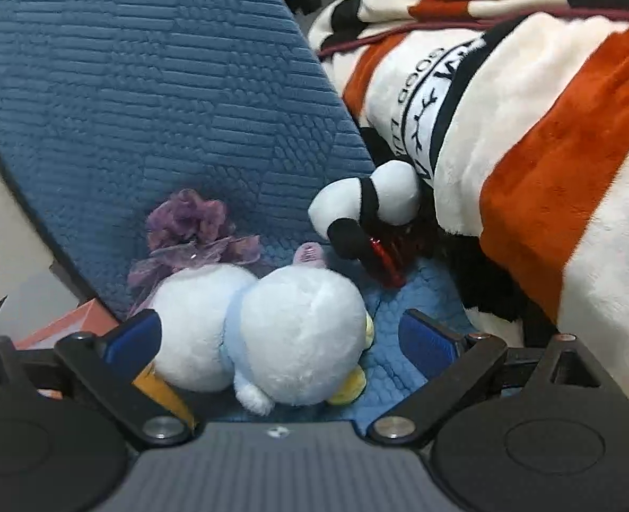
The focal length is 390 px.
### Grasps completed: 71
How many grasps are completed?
71 grasps

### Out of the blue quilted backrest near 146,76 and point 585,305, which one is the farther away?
blue quilted backrest near 146,76

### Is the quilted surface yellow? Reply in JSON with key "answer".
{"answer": "no"}

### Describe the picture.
Plush toys and a sheer purple fabric item lie on a blue quilted surface beside a striped blanket, with a black gripper in the foreground.

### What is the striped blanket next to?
The striped blanket is next to a small black and white plush toy.

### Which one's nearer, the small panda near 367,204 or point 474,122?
point 474,122

